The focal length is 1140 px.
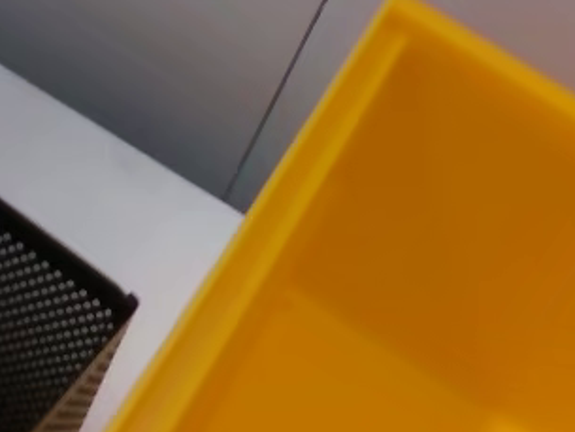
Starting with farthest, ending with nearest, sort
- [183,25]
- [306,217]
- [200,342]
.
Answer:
[183,25], [306,217], [200,342]

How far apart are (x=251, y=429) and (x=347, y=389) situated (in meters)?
0.04

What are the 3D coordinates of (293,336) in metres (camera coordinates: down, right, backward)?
(0.037, 0.002, -0.352)

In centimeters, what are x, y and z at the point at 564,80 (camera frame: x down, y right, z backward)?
(-4.0, 8.1, -33.5)

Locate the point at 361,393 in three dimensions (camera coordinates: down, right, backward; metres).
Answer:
(0.054, 0.022, -0.349)

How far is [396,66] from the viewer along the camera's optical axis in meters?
0.28

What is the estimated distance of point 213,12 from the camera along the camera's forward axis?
37.0cm

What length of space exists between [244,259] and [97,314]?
0.109 feet

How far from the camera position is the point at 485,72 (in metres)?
0.28

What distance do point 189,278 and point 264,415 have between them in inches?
2.00

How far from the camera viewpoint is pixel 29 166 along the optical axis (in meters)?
0.36

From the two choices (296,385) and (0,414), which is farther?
(296,385)

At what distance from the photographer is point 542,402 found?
0.35 m

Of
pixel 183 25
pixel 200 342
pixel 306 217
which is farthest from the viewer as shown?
pixel 183 25

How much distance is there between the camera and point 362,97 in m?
0.26

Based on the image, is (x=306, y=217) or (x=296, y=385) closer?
(x=306, y=217)

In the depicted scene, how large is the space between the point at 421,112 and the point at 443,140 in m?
0.01

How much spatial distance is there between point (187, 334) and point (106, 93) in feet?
0.73

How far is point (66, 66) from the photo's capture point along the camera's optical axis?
41.6cm

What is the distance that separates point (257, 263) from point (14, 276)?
53mm

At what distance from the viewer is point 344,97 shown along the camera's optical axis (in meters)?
0.26

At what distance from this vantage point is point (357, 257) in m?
0.34

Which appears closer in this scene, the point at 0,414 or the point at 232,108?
the point at 0,414
